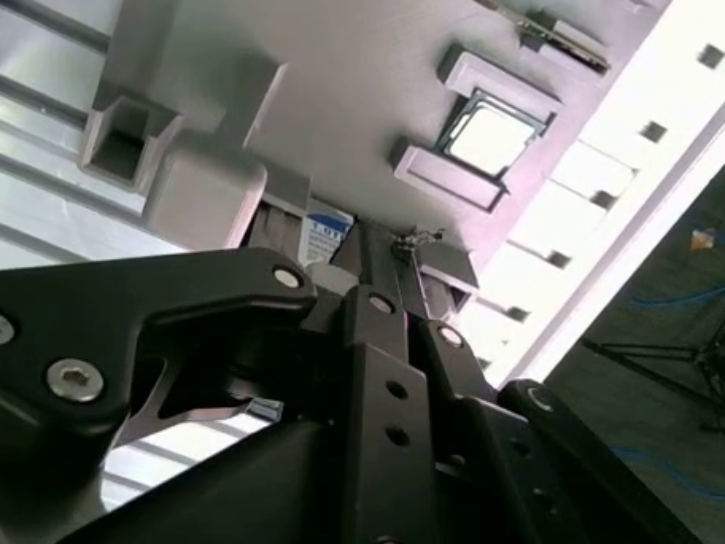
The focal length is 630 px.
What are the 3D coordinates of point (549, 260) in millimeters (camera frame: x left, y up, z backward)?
(-103, 6, -356)

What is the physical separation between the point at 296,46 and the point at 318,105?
2.8 centimetres

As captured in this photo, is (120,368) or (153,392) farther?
(153,392)

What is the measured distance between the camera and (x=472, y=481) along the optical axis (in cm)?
9.2

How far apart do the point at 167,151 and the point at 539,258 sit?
0.24 meters

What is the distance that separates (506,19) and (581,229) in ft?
0.39

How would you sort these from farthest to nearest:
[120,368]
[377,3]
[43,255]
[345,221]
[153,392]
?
[43,255], [345,221], [377,3], [153,392], [120,368]

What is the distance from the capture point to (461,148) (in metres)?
0.31

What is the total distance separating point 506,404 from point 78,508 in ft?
0.25

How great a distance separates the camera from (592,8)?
0.938ft

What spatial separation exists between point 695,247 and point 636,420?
427 mm

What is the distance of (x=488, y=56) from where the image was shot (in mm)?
294

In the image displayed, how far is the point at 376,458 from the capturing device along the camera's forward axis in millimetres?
78

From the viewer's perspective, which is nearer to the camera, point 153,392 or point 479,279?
point 153,392

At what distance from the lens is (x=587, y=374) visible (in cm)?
138.7

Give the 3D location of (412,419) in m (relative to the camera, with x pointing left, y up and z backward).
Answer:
(-0.007, -0.021, -0.091)

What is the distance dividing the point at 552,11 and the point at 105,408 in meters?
0.28

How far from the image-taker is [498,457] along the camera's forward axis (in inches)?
3.53

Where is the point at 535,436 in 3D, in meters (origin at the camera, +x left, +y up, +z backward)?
(-0.027, -0.026, -0.100)

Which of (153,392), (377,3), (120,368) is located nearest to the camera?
(120,368)

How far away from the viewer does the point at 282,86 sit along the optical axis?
11.71 inches

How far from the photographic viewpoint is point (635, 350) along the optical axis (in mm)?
1348

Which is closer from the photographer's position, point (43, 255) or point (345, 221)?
point (345, 221)
